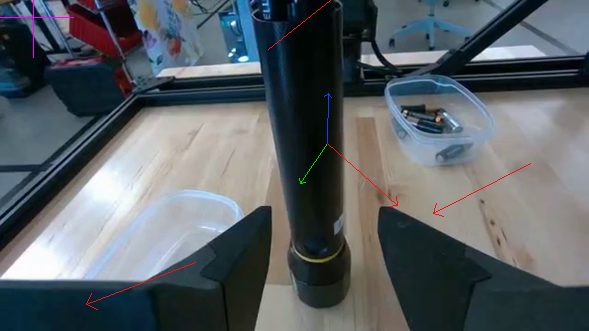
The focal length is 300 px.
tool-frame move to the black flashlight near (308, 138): 0.2 in left, then 0.7 in up, then 1.9 in forward.
